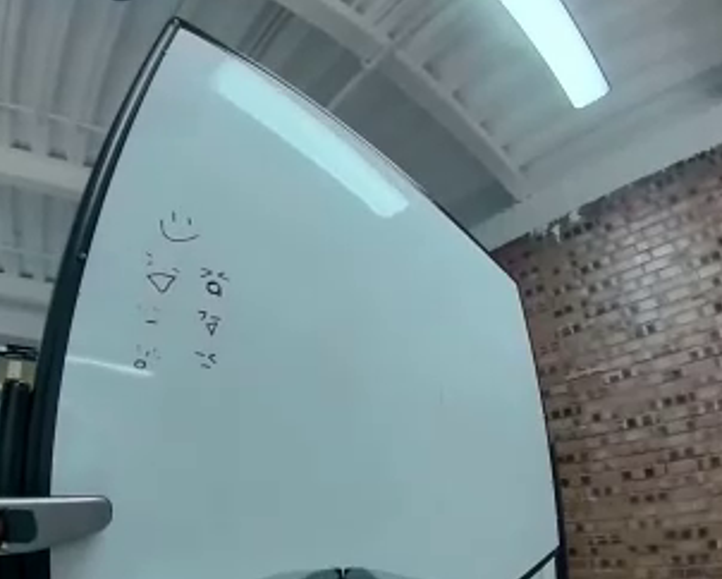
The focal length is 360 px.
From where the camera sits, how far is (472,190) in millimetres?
2081

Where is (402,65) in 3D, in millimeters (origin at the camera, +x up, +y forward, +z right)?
(870, 1375, 157)

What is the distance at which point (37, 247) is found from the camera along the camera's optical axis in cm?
198.9

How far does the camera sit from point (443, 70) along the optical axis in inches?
58.73

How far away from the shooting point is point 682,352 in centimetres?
112.3

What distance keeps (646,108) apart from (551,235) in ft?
2.596

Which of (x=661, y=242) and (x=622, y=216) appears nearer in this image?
(x=661, y=242)

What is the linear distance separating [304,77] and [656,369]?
1.816 metres

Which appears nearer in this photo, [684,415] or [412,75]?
[684,415]

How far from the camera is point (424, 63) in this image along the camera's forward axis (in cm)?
146.7

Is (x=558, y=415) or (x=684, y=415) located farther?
(x=558, y=415)

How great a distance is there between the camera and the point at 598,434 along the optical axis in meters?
1.254

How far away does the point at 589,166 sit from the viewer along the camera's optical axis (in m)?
1.670

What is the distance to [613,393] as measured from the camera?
4.176 feet

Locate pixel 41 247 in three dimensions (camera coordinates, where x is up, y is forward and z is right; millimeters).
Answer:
(410, 2001, -2079)

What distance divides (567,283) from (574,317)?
0.554 ft

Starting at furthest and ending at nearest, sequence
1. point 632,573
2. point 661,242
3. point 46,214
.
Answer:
point 46,214, point 661,242, point 632,573

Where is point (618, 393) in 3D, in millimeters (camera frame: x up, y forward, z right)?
(-366, 1260, 1061)

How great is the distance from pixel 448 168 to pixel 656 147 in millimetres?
1014

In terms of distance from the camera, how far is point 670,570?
2.681ft

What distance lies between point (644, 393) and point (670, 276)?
49.1cm

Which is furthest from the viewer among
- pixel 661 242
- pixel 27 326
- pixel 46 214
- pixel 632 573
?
pixel 27 326

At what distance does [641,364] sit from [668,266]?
0.422 m
